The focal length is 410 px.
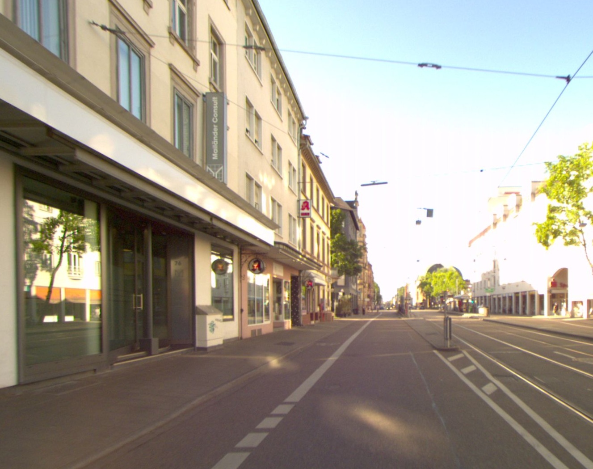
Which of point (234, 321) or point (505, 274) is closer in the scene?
point (234, 321)

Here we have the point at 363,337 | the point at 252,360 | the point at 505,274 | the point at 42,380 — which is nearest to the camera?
the point at 42,380

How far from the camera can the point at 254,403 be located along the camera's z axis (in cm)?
702

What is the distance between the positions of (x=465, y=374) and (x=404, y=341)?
7.87 meters

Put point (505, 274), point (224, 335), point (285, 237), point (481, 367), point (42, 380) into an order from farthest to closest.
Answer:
point (505, 274) → point (285, 237) → point (224, 335) → point (481, 367) → point (42, 380)

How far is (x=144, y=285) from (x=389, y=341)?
9.74m

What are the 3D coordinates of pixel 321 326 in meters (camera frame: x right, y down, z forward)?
(1.78, 6.06, 26.56)

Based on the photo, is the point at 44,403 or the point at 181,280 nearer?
the point at 44,403

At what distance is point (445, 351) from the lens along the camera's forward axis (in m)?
12.0

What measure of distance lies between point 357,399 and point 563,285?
1976 inches

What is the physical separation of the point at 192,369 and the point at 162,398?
2.54m

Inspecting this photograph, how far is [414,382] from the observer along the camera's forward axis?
795cm

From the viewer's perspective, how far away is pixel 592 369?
8.54m

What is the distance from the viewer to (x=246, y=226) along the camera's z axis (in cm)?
1292

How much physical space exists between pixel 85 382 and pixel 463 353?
400 inches

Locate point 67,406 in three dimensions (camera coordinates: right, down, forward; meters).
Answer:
(-3.40, 2.64, 6.60)

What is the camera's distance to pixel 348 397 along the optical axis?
6.90 m

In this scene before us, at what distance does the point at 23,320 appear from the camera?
6835 millimetres

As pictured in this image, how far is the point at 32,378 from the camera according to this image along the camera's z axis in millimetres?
6963

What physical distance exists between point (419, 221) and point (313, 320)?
1348 cm

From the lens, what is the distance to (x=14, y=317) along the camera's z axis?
6.84 meters

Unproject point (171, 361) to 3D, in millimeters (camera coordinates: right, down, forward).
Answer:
(-3098, 3286, 10873)

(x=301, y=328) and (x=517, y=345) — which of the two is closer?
(x=517, y=345)
